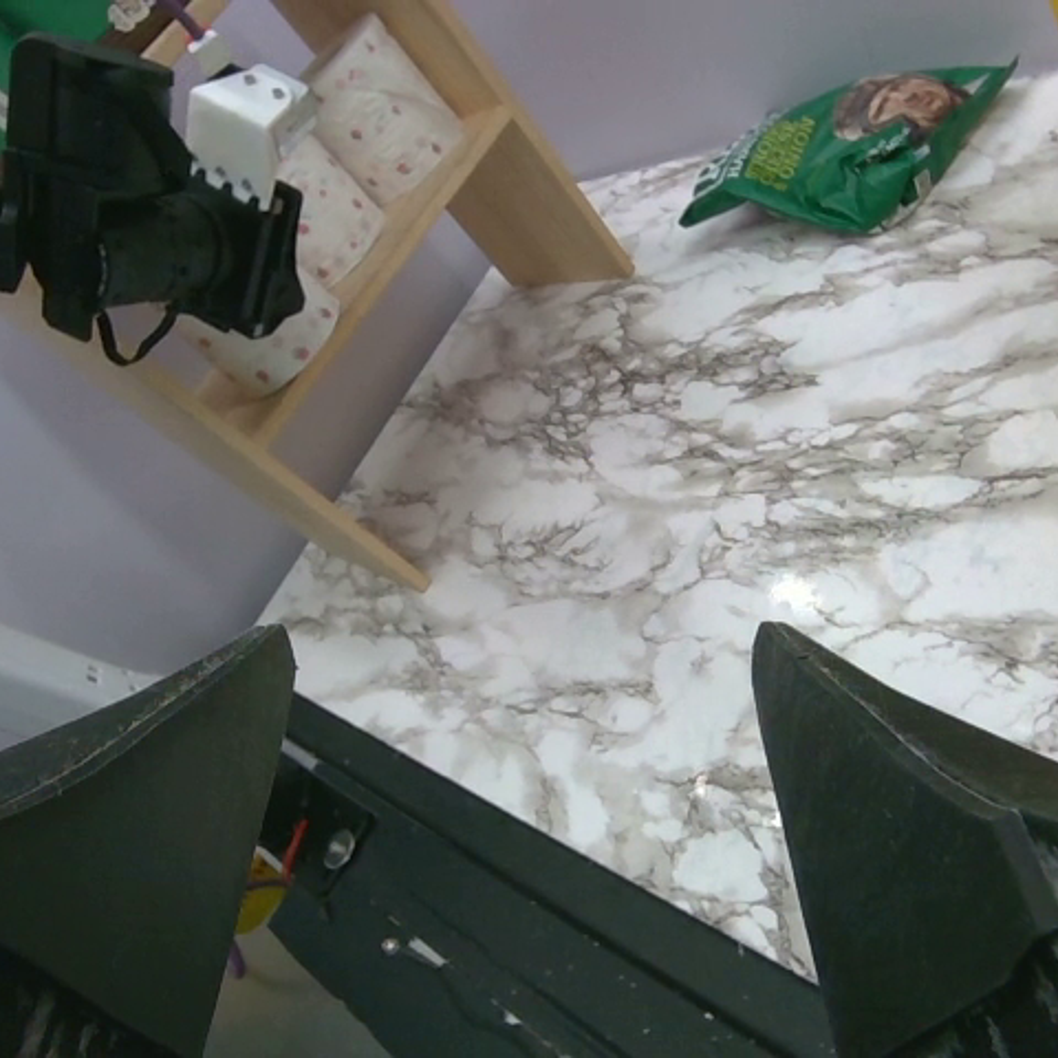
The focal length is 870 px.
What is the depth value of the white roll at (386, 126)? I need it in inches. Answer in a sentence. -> The white roll at (386, 126) lies at roughly 29.0in from the camera.
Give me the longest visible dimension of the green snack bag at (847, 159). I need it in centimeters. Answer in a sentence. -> Lengthwise, the green snack bag at (847, 159) comes in at around 25.3cm.
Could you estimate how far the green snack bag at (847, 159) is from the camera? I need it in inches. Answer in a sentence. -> From the viewpoint of this photo, the green snack bag at (847, 159) is 27.6in away.
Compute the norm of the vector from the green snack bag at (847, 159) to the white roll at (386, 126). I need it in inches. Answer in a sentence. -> The 3D distance between the green snack bag at (847, 159) and the white roll at (386, 126) comes to 15.2in.
